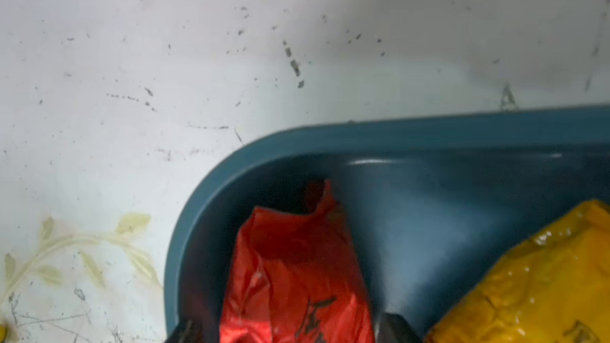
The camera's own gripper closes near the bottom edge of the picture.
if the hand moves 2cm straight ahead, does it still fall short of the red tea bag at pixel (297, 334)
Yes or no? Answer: no
